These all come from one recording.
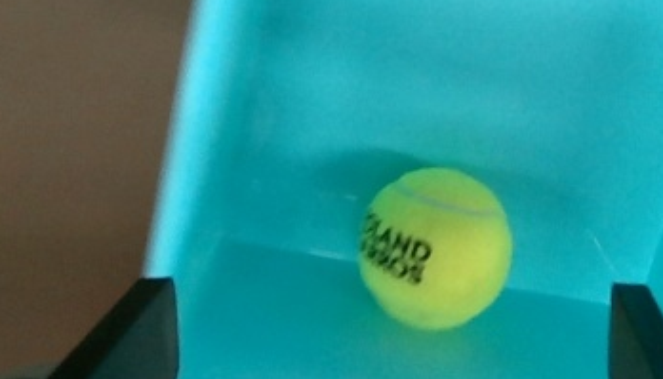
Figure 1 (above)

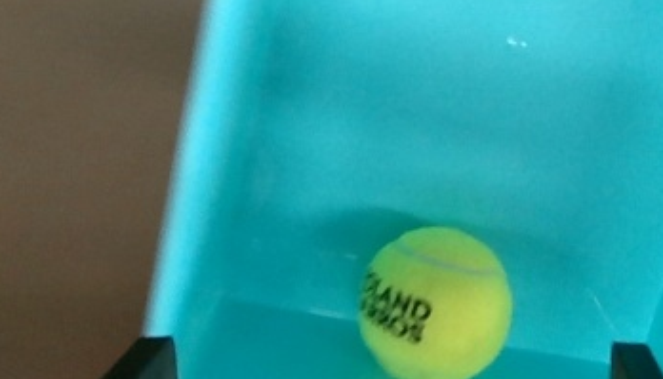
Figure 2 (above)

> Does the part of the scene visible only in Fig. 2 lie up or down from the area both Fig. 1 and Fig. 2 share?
Up
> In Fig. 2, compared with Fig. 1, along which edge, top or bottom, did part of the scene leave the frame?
Bottom
